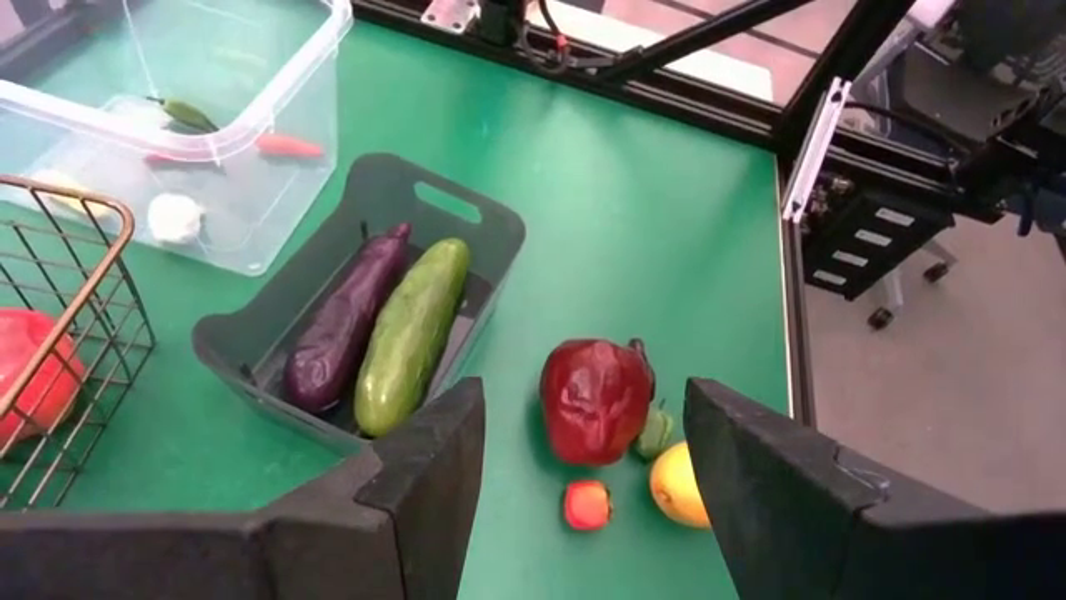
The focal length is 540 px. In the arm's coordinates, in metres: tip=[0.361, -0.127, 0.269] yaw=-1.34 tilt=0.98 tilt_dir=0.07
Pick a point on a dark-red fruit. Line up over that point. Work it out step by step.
Dark-red fruit: pixel (595, 400)
Spot straight below the gripper: (447, 586)
Gap right in the image ≈ 0.076 m
Gap up in the image ≈ 0.099 m
Image right, in the arm's axes = (cos(yaw), sin(yaw)) = (cos(-1.34), sin(-1.34)) = (0.229, -0.973)
Image up, in the arm's axes = (-sin(yaw), cos(yaw)) = (0.973, 0.229)
Move = gap right × image right + gap up × image up = 0.076 × (0.229, -0.973) + 0.099 × (0.973, 0.229) = (0.114, -0.051) m
Target = tip + move = (0.361, -0.127) + (0.114, -0.051) = (0.475, -0.178) m
Distance to move = √(0.114² + (-0.051)²) = 0.125 m
Lined up already (within 0.02 m)? 0.125 ≥ 0.02, so no
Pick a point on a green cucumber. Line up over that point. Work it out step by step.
Green cucumber: pixel (408, 334)
Spot straight below the gripper: (447, 586)
Gap right in the image ≈ -0.045 m
Gap up in the image ≈ 0.144 m
Image right, in the arm's axes = (cos(yaw), sin(yaw)) = (cos(-1.34), sin(-1.34)) = (0.229, -0.973)
Image up, in the arm's axes = (-sin(yaw), cos(yaw)) = (0.973, 0.229)
Move = gap right × image right + gap up × image up = -0.045 × (0.229, -0.973) + 0.144 × (0.973, 0.229) = (0.130, 0.077) m
Target = tip + move = (0.361, -0.127) + (0.130, 0.077) = (0.491, -0.050) m
Distance to move = √(0.130² + 0.077²) = 0.151 m
Lined up already (within 0.02 m)? 0.151 ≥ 0.02, so no
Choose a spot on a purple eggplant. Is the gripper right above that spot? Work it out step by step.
Purple eggplant: pixel (340, 317)
Spot straight below the gripper: (447, 586)
Gap right in the image ≈ -0.092 m
Gap up in the image ≈ 0.155 m
Image right, in the arm's axes = (cos(yaw), sin(yaw)) = (cos(-1.34), sin(-1.34)) = (0.229, -0.973)
Image up, in the arm's axes = (-sin(yaw), cos(yaw)) = (0.973, 0.229)
Move = gap right × image right + gap up × image up = -0.092 × (0.229, -0.973) + 0.155 × (0.973, 0.229) = (0.130, 0.125) m
Target = tip + move = (0.361, -0.127) + (0.130, 0.125) = (0.491, -0.002) m
Distance to move = √(0.130² + 0.125²) = 0.180 m
Lined up (within 0.02 m)? 0.180 ≥ 0.02, so no
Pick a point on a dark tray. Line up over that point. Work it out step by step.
Dark tray: pixel (265, 360)
Spot straight below the gripper: (447, 586)
Gap right in the image ≈ -0.141 m
Gap up in the image ≈ 0.136 m
Image right, in the arm's axes = (cos(yaw), sin(yaw)) = (cos(-1.34), sin(-1.34)) = (0.229, -0.973)
Image up, in the arm's axes = (-sin(yaw), cos(yaw)) = (0.973, 0.229)
Move = gap right × image right + gap up × image up = -0.141 × (0.229, -0.973) + 0.136 × (0.973, 0.229) = (0.100, 0.168) m
Target = tip + move = (0.361, -0.127) + (0.100, 0.168) = (0.461, 0.041) m
Distance to move = √(0.100² + 0.168²) = 0.196 m
Lined up already (within 0.02 m)? 0.196 ≥ 0.02, so no
